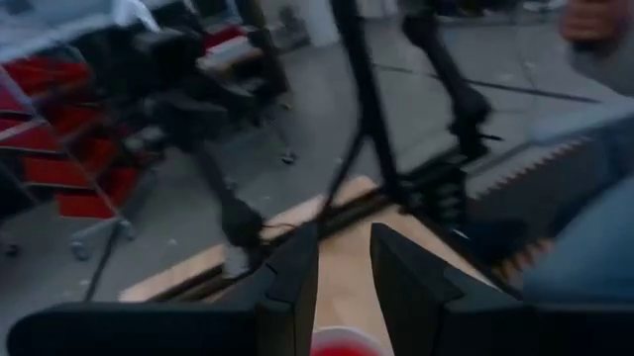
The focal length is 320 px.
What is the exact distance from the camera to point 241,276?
29.30 inches

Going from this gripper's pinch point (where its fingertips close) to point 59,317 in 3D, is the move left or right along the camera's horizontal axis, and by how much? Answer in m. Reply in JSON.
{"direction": "left", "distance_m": 0.039}

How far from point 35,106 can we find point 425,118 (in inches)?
125.93

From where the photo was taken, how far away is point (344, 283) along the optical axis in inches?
24.91

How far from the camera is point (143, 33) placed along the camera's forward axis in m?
0.362

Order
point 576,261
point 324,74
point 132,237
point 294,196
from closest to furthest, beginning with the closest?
point 576,261, point 294,196, point 132,237, point 324,74

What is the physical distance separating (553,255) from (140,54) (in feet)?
2.589

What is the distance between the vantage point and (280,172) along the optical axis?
9.711ft

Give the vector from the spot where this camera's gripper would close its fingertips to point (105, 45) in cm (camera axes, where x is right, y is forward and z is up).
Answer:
(-24.4, 23.7, 16.7)

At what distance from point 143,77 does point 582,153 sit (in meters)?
1.790

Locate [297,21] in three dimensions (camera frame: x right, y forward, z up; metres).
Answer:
(-0.365, 5.367, 2.696)

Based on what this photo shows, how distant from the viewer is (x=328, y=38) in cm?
543.4

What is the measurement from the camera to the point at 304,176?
277.3 cm

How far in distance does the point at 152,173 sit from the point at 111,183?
37.80 inches

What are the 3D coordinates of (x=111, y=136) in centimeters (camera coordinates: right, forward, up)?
(-209.1, 319.8, 44.7)

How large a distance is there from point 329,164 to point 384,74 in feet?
6.789

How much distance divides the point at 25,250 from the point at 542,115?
5.022 meters

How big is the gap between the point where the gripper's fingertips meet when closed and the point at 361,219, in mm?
677

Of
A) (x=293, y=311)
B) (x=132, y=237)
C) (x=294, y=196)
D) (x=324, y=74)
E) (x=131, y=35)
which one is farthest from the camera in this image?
(x=324, y=74)

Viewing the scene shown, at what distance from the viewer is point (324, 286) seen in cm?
64.2

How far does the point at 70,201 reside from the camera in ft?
9.228

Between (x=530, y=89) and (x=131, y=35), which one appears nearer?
(x=131, y=35)

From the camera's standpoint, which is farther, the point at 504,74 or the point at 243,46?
the point at 504,74

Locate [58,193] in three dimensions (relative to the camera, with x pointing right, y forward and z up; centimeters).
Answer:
(-229.2, 279.1, -10.6)

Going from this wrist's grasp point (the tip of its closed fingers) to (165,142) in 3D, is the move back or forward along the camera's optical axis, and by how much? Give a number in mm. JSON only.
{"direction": "forward", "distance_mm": 208}

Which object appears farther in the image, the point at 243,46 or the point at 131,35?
the point at 243,46

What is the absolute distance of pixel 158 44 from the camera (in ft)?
1.069
